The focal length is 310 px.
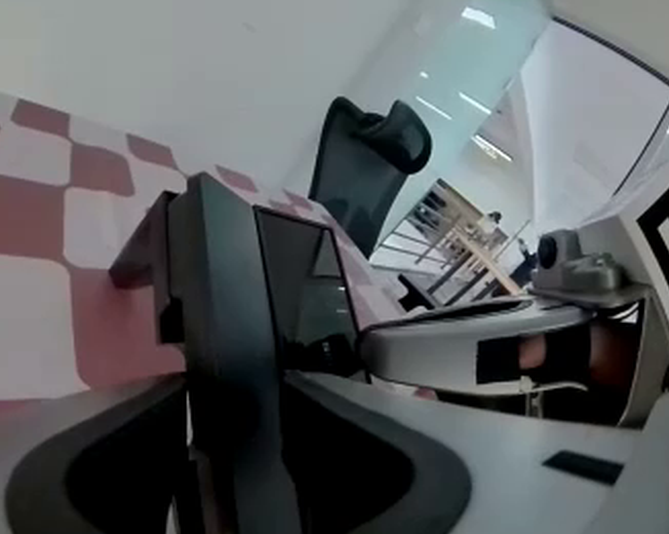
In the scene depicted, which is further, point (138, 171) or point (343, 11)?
point (343, 11)

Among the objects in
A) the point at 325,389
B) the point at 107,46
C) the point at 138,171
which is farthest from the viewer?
the point at 107,46

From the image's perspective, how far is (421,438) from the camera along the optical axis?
0.066m

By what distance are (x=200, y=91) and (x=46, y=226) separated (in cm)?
85.7

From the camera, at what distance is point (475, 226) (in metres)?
3.631

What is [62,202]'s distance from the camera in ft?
0.561

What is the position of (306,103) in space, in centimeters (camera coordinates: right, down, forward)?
(-8.1, -62.1, 109.1)

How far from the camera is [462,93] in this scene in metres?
1.573

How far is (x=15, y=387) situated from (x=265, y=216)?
0.475 ft

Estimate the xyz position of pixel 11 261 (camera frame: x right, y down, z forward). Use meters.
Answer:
(-0.183, 0.004, 0.117)

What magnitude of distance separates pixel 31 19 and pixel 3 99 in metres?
0.557

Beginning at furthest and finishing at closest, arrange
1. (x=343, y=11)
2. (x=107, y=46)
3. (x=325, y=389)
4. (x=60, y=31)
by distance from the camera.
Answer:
(x=343, y=11) → (x=107, y=46) → (x=60, y=31) → (x=325, y=389)

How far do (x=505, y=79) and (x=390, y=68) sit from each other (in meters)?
1.038

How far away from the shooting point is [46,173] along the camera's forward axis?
0.172 meters

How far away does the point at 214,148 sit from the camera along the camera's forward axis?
3.228ft

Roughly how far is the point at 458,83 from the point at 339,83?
2.573 ft

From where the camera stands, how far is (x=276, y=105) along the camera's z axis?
1.015 meters

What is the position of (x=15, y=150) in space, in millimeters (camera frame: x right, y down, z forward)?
(-263, -93, 158)

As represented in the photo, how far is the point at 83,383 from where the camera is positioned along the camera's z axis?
0.117 meters

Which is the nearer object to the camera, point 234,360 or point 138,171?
point 234,360

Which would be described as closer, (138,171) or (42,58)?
(138,171)

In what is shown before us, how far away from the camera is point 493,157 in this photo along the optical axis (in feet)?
11.102

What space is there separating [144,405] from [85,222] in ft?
0.609
